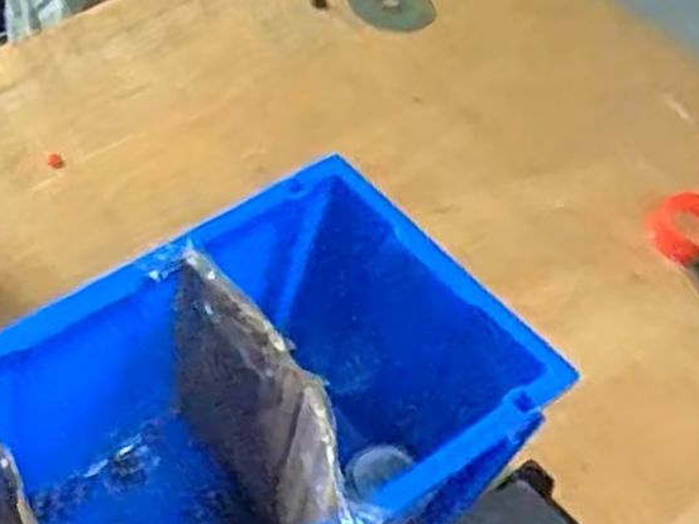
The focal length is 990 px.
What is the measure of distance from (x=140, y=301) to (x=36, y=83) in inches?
15.24

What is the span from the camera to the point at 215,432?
57.7cm

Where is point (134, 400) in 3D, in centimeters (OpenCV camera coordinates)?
(-12.4, 8.0, 56.1)

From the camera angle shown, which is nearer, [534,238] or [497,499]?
[497,499]

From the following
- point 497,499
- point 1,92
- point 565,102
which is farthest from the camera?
point 565,102

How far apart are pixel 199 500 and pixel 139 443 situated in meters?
0.051

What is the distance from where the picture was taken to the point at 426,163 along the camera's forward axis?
2.957 ft

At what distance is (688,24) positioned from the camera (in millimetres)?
1076

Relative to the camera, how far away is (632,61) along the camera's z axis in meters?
1.045

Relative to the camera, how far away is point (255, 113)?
2.922ft

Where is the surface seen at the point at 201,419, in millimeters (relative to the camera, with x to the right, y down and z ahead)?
(-87, 92, 573)

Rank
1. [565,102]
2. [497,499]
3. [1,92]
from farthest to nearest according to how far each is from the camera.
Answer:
1. [565,102]
2. [1,92]
3. [497,499]

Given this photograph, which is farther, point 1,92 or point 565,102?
point 565,102

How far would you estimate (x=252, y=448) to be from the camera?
0.580 metres

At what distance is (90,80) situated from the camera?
869 mm

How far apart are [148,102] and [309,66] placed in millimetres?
161

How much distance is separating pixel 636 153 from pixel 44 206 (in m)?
0.527

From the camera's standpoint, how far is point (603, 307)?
2.752 ft

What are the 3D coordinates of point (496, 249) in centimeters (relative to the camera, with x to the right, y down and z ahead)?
(11.5, -0.7, 86.0)

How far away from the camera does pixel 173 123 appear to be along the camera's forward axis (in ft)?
2.820

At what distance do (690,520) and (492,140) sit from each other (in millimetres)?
377

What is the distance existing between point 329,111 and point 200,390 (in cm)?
41.1
